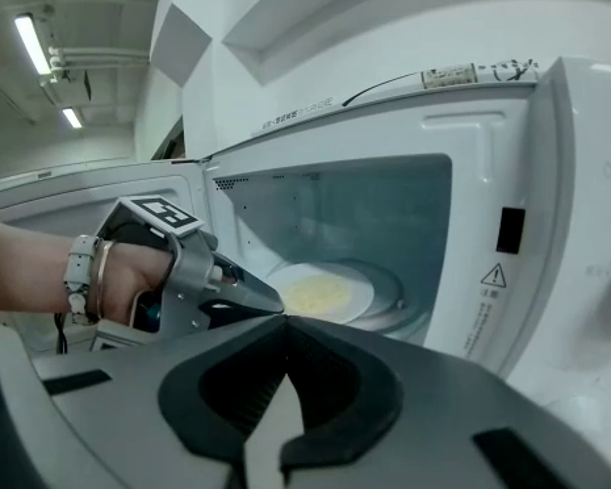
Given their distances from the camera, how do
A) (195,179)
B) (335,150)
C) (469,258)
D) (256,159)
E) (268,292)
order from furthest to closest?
(195,179) > (268,292) > (256,159) > (335,150) > (469,258)

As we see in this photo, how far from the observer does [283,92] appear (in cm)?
53.3

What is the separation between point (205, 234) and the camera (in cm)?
17.0

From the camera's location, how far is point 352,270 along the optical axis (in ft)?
1.021

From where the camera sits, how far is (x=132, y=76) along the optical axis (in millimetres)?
1921

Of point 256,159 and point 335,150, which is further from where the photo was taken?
point 256,159

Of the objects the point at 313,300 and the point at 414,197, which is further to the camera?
the point at 414,197

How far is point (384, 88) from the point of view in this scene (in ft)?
0.312

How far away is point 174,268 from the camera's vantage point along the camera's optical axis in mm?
119

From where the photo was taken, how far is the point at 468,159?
7.7 cm

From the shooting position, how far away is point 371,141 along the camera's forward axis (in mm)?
106

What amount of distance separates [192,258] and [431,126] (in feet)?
0.557

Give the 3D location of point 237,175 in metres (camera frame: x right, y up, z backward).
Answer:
(-0.085, 0.085, -0.229)

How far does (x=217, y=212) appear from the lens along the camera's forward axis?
278 millimetres

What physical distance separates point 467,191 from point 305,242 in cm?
38.8

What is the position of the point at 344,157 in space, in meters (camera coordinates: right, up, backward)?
(0.026, 0.056, -0.120)

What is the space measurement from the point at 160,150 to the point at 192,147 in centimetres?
143.2

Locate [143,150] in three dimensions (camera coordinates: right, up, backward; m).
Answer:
(-2.535, 1.425, -2.345)

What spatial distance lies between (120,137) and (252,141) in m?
6.101

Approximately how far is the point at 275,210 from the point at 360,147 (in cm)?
29.4

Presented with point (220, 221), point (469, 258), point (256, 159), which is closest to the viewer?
point (469, 258)

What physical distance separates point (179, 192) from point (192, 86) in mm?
720

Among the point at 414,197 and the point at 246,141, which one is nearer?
the point at 246,141
